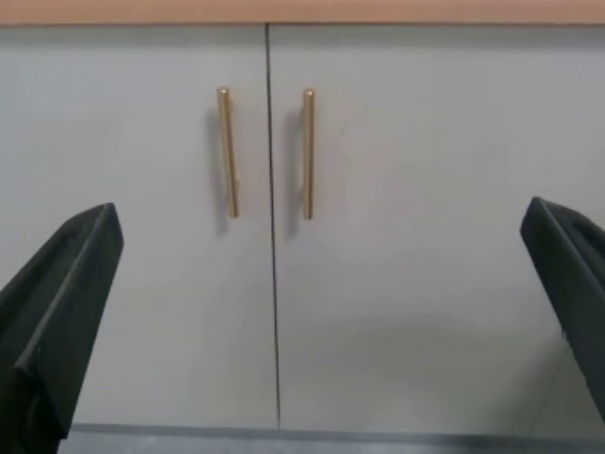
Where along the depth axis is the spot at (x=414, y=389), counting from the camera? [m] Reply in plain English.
Relative to the camera, the spot at (x=414, y=389) sits at a depth of 0.802 meters.

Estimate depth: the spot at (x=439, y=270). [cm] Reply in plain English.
The distance between the lens and the spot at (x=439, y=270) is 65.8 centimeters.

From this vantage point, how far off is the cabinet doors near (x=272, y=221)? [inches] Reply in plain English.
The range from the camera to the cabinet doors near (x=272, y=221) is 24.3 inches.

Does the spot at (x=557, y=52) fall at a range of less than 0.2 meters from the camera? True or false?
False

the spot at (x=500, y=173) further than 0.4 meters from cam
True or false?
True

